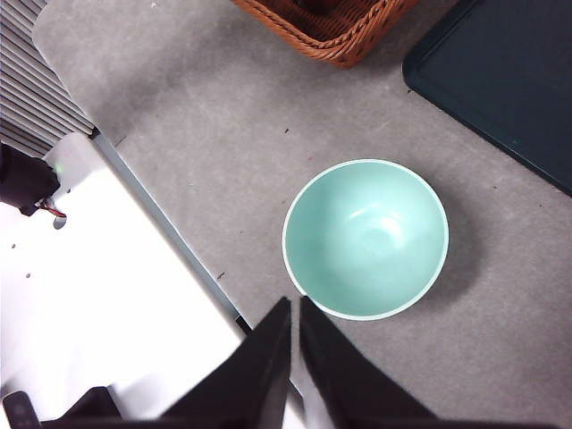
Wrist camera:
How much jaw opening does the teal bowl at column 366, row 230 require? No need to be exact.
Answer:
I'd estimate 12 centimeters.
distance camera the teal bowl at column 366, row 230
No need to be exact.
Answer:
Roughly 34 centimeters from the viewpoint.
